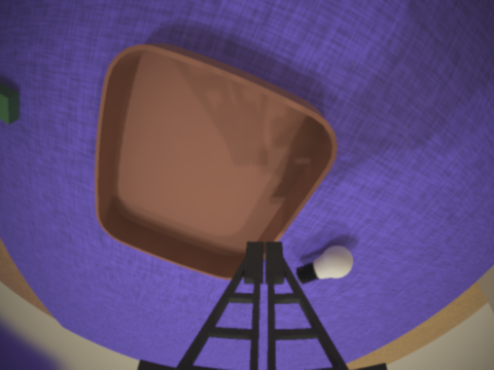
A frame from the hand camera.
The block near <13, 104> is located 23.0 centimeters from the end effector's fingertips.
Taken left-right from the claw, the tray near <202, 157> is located 3.9 centimeters left.
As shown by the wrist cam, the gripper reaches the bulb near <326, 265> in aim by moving down.
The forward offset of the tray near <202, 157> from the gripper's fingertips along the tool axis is 3.0 centimeters.
